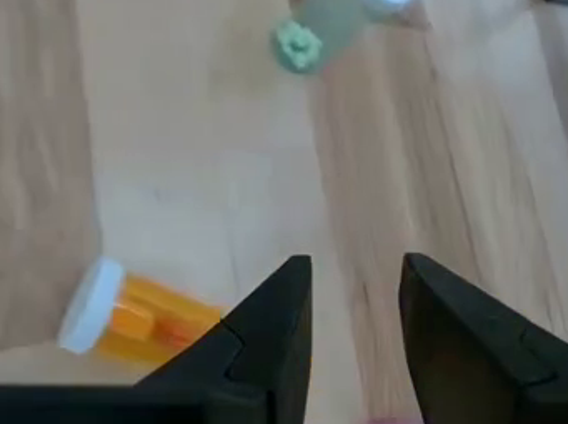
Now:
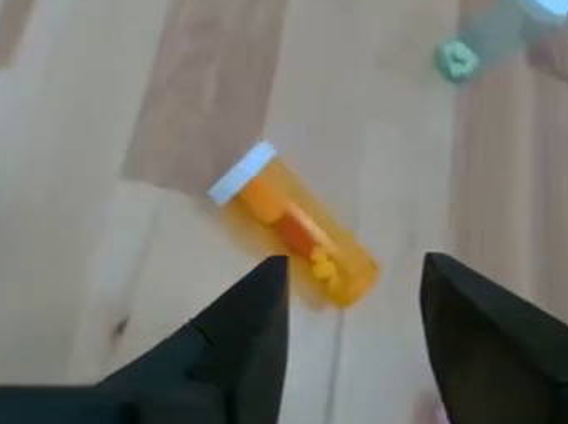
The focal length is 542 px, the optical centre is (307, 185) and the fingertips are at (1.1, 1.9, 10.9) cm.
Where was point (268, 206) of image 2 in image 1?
[136, 323]
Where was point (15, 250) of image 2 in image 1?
out of view
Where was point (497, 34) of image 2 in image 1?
[337, 11]
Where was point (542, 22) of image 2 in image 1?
[382, 12]
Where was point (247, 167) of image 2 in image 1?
[97, 298]
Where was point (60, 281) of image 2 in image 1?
out of view
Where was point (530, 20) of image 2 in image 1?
[371, 11]
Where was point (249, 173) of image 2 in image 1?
[103, 307]
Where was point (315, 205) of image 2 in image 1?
[190, 296]
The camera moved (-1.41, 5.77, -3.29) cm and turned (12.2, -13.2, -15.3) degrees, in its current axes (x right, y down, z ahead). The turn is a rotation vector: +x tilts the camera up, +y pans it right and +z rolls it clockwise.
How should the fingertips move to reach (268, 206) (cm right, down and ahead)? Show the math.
In image 1: (136, 323)
Lens distortion: small
With the camera's turn undone = (136, 323) rotated by (-12.2, 13.2, 15.3) degrees = (212, 407)
Parallax in y = 407 - 206 = 201 px
Pixels from centre = 407 - 185 = 222 px
Depth = (focal length * move down - pixels from centre * move ahead) / parallax = (542 * 5.77 - 222 * (-3.29)) / 201 = (3127.34 - (-730.38)) / 201 = 3857.72 / 201 = 19.2 cm
Right of the camera = (x - centre x) * depth / focal length = (268 - 307) * 19.2 / 542 = -1.4 cm
Down from the camera = (y - centre y) * depth / focal length = (206 - 185) * 19.2 / 542 = 0.7 cm
Offset = (right, down, depth) - fingertips = (-1.4, 0.7, 19.2) - (1.1, 1.9, 10.9) = (-2.5, -1.2, 8.3) cm
Would the fingertips close on that exact spot? no
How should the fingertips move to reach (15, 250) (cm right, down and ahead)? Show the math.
In image 1: out of view, so can't triangulate
Depth by eye ~ 16.7 cm
Right of the camera = (x - centre x) * depth / focal length = (15 - 307) * 16.7 / 542 = -9.0 cm
Down from the camera = (y - centre y) * depth / focal length = (250 - 185) * 16.7 / 542 = 2.0 cm
Offset = (right, down, depth) - fingertips = (-9.0, 2.0, 16.7) - (1.1, 1.9, 10.9) = (-10.1, 0.1, 5.8) cm
Would the fingertips close on that exact spot? no
